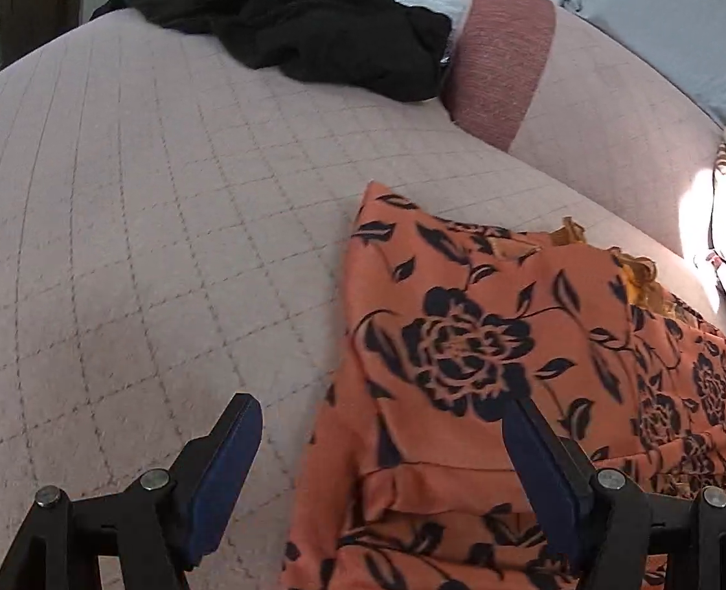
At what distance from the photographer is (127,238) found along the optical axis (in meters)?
0.19

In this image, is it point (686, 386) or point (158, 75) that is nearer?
point (686, 386)

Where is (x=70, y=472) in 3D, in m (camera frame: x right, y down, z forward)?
(-0.115, 0.069, 0.113)

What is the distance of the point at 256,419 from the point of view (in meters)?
0.11

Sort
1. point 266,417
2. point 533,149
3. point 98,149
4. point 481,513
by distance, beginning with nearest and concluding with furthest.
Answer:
point 481,513 < point 266,417 < point 98,149 < point 533,149

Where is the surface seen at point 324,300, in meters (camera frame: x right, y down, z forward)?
(-0.020, 0.003, 0.207)

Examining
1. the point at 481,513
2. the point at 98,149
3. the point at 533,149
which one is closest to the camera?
the point at 481,513

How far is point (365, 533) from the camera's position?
12.4 cm

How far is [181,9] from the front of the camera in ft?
1.19

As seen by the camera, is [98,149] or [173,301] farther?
[98,149]

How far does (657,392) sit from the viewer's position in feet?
0.74

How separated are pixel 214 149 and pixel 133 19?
0.33m

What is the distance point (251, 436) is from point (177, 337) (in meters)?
0.09

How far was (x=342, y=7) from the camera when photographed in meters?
0.34

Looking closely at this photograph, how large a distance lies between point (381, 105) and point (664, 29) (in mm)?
516

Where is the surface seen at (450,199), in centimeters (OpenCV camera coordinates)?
(7.1, -7.8, 31.3)

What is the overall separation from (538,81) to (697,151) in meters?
0.28

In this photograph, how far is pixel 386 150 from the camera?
328 mm

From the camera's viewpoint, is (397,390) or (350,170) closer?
(397,390)

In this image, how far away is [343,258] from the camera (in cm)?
23.2

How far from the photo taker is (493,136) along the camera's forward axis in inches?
17.79

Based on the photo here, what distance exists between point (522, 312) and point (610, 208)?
383 mm

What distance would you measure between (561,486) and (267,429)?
0.12 meters
